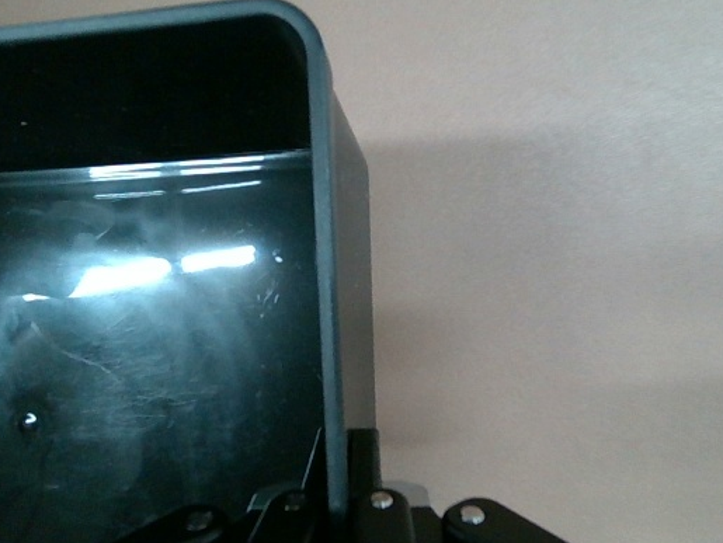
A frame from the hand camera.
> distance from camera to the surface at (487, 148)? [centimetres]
24.2 cm.
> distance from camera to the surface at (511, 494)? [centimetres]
24.6 cm.
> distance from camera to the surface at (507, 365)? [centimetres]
24.7 cm.
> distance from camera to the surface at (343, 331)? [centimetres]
12.4 cm.
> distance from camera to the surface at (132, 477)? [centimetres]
22.4 cm.
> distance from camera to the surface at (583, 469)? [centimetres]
24.4 cm.
